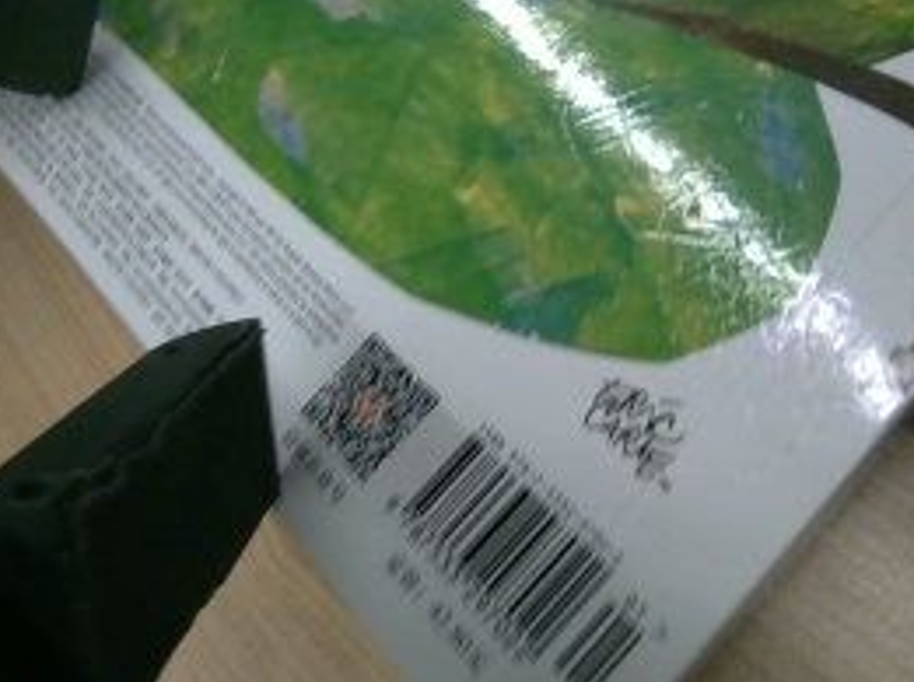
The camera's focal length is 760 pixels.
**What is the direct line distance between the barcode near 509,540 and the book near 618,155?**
About 5 centimeters

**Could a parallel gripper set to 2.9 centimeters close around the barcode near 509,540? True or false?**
True

